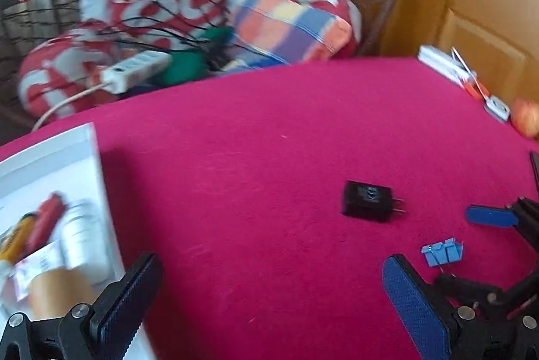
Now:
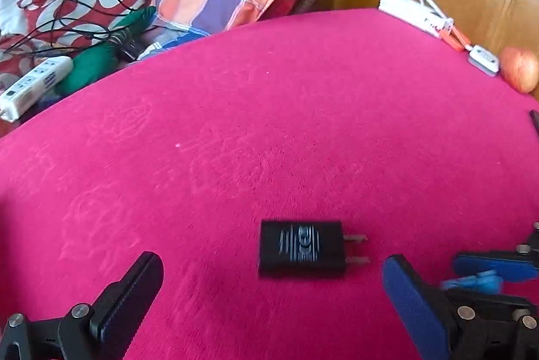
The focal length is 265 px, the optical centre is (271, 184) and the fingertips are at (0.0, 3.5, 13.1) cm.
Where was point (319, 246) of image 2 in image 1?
[380, 197]
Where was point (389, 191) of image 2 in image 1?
[417, 184]
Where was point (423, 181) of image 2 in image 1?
[439, 182]
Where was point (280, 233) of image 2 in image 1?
[358, 187]
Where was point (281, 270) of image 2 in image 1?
[355, 210]
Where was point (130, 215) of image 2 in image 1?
[254, 172]
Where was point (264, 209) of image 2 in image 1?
[345, 178]
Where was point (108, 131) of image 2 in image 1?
[224, 118]
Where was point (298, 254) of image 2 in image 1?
[368, 198]
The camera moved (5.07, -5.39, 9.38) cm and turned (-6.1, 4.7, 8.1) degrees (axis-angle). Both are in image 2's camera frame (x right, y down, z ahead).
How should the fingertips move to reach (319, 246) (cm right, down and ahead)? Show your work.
Match in image 1: (380, 197)
Lens distortion: small
With the camera's turn undone = (380, 197) rotated by (6.1, -4.7, -8.1) degrees = (354, 155)
Disparity in y = 155 - 246 = -91 px
Pixels from centre = 155 - 184 = -29 px
Depth = (focal length * move down - pixels from centre * move ahead) / disparity = (265 * (-5.39) - (-29) * 9.38) / (-91) = (-1428.35 - (-272.02)) / (-91) = -1156.33 / (-91) = 12.7 cm
Right of the camera: about 2.4 cm
Down from the camera: about 3.1 cm
From the fingertips = (right, down, depth) - fingertips = (2.4, 3.1, 12.7) - (0.0, 3.5, 13.1) = (2.4, -0.4, -0.4) cm
Between the fingers? maybe
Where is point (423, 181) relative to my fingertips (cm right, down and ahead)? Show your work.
Match in image 1: (439, 182)
Lens distortion: too large to triangulate
Depth: about 17.7 cm
Right of the camera: about 11.5 cm
Down from the camera: about -0.2 cm
From the fingertips = (right, down, depth) - fingertips = (11.5, -0.2, 17.7) - (0.0, 3.5, 13.1) = (11.5, -3.7, 4.6) cm
Between the fingers? no
